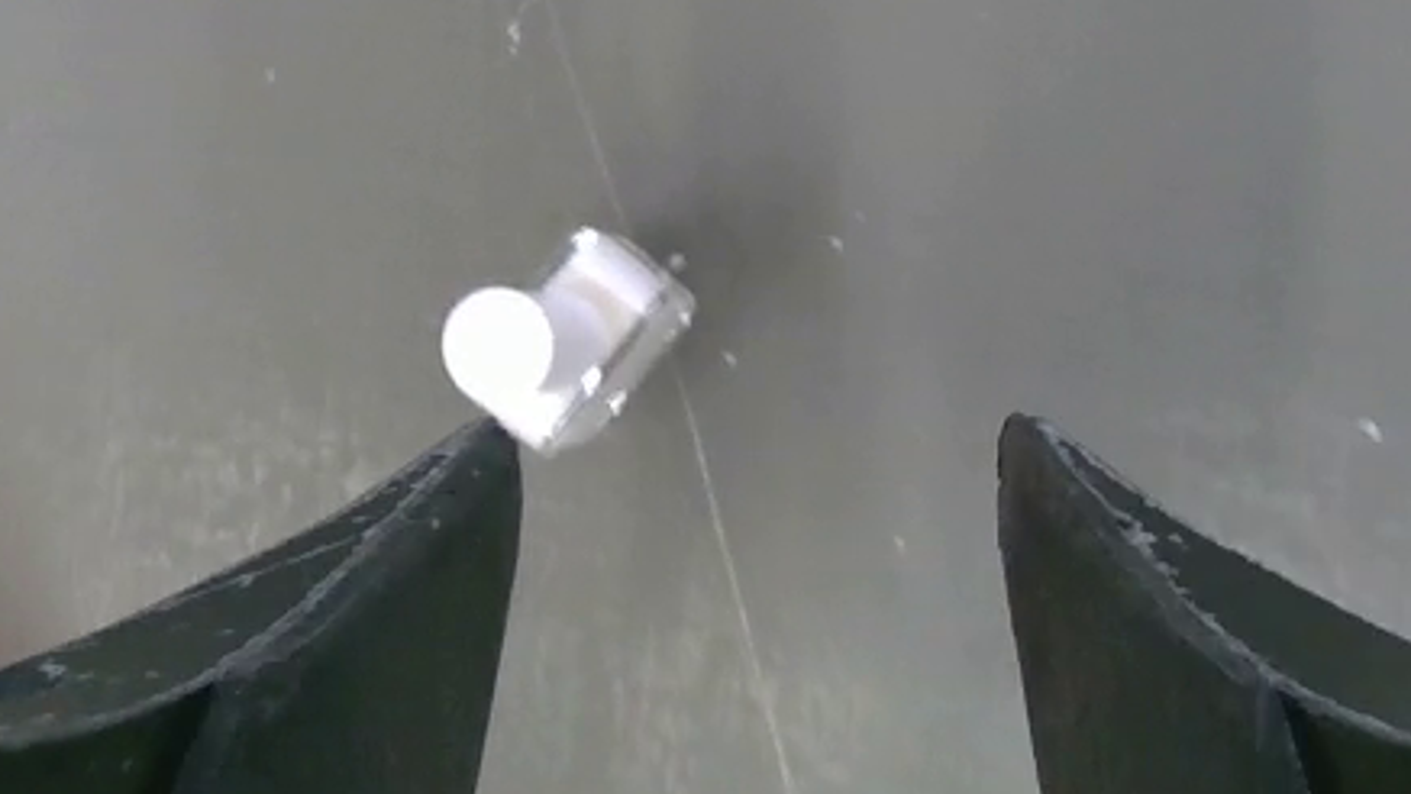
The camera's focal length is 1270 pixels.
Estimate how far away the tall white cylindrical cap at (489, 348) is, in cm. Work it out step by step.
True span ≈ 1.5 cm
Edge pixels: (447, 370), (548, 319)
Apparent span = √((548 - 447)² + (370 - 319)²) = 113 px
Distance = focal length · true span / apparent span = 1270 · 1.5 / 113 = 16.9 cm
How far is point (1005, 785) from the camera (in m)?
0.227
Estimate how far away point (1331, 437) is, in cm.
22.6
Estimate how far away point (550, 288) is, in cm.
19.6
